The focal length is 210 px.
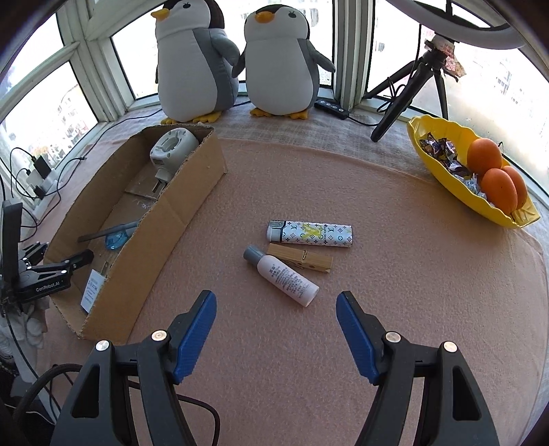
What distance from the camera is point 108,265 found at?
199 mm

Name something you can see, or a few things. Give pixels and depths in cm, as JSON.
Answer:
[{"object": "white bottle", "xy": [280, 276], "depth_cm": 16.6}, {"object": "wooden clothespin", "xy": [305, 260], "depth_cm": 18.0}, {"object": "patterned lighter", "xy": [310, 234], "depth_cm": 19.3}]

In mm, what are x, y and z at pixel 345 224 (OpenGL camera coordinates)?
(70, 15, -207)

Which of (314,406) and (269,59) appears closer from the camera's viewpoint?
(314,406)

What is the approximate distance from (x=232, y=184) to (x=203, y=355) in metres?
0.19

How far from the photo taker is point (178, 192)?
184 millimetres

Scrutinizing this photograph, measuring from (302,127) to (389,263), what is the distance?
245mm

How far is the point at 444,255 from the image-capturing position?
178mm

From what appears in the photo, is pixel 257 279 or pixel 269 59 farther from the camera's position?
pixel 269 59

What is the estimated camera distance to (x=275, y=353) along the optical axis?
15.3 cm

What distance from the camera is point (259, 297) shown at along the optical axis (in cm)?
17.8

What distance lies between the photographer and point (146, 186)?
25.7cm

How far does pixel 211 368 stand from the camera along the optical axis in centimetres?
14.8

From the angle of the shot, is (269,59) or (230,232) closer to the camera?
(230,232)

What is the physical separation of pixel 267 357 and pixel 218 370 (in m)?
0.04

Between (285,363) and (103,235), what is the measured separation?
25.8 centimetres

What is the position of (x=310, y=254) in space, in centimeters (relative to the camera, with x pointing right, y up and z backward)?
(3.0, -1.4, -18.2)

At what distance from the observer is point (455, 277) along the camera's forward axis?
164mm
